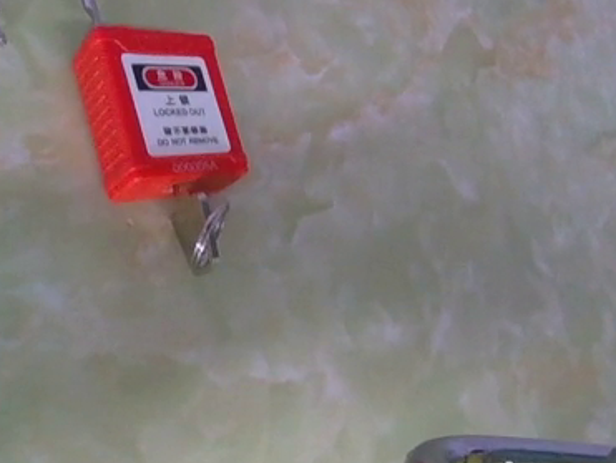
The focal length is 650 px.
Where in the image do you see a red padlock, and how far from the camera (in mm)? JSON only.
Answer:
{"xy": [160, 113], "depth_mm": 184}

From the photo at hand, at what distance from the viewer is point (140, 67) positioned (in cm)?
18.5

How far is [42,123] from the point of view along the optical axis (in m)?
0.184

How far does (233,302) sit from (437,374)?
3.78 inches

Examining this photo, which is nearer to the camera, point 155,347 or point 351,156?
point 155,347

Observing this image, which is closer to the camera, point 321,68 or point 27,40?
point 27,40

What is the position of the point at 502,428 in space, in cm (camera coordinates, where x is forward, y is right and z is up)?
(27.3, 8.3, -8.4)

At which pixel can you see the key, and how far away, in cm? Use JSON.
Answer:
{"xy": [205, 233], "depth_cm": 18.4}

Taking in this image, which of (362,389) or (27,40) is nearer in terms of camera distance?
(27,40)

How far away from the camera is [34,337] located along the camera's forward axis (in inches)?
6.53

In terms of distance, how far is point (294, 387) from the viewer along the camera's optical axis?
21.2cm

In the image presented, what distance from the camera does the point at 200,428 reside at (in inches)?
7.38

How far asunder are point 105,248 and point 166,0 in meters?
0.091

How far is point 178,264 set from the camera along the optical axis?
198mm

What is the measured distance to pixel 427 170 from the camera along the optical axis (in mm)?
287

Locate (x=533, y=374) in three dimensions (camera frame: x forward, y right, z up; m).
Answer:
(0.296, 0.104, -0.066)

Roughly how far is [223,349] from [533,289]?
7.01 inches

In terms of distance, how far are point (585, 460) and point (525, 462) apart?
1.0 cm

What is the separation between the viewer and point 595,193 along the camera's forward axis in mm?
381
